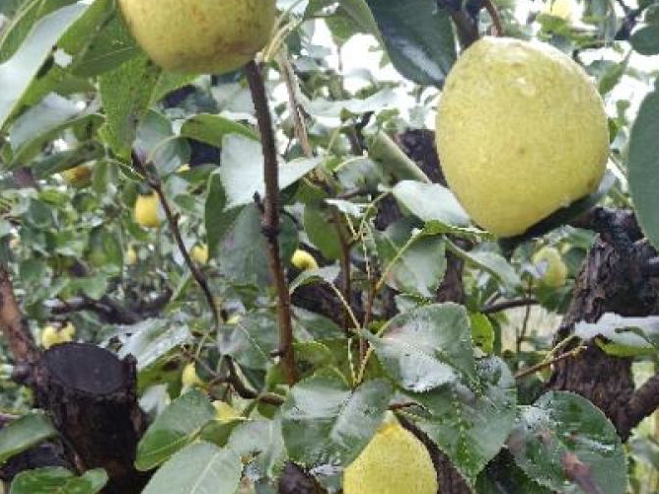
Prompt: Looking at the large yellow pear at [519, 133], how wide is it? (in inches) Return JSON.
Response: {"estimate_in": 3.4}

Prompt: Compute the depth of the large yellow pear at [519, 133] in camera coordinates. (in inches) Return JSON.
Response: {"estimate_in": 21.7}

